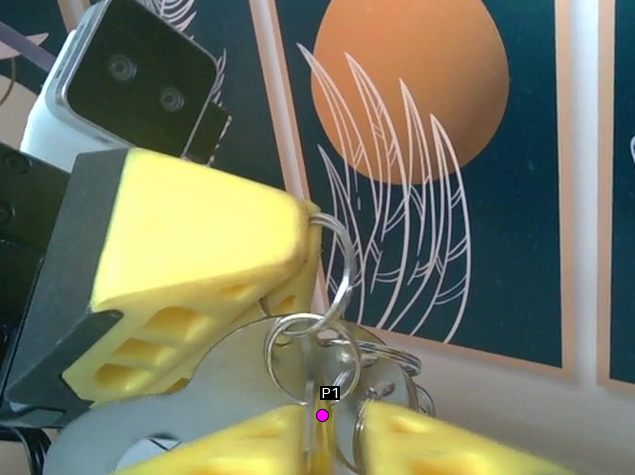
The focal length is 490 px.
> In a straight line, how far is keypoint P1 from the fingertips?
Keypoint P1 is 8 millimeters away.
